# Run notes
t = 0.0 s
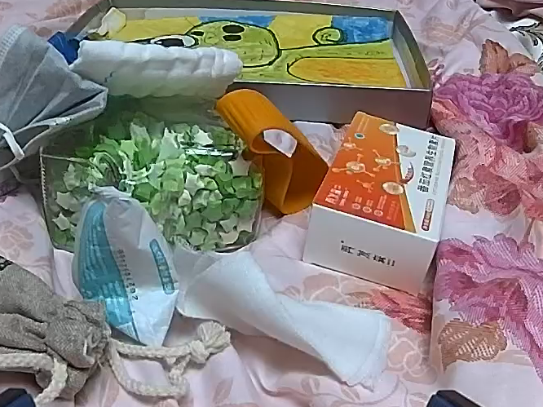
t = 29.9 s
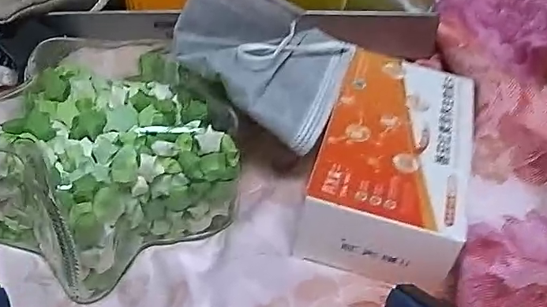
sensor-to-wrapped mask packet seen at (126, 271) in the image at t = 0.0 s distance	11.4 inches
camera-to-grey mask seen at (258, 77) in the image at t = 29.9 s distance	11.4 inches
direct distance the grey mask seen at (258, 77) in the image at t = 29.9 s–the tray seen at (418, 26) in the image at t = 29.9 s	5.8 inches
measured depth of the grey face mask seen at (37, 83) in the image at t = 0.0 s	13.8 inches
